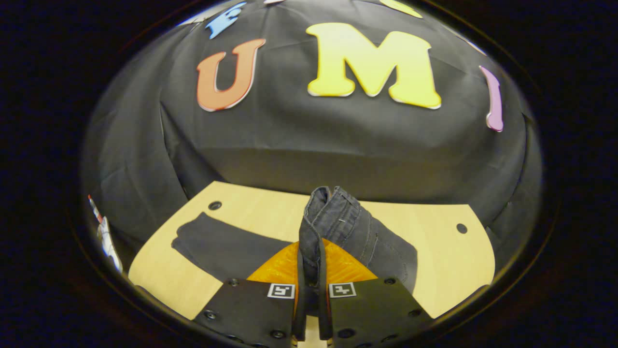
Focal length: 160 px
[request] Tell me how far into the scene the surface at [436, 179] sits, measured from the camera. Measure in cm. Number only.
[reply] 38.5
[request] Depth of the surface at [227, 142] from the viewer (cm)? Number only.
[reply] 42.3
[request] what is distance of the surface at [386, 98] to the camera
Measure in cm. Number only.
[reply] 29.8
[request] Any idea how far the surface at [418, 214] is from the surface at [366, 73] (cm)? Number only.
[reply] 49.9
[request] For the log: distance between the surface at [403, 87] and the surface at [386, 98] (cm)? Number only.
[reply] 6.5
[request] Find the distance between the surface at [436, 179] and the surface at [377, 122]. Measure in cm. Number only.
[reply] 30.5
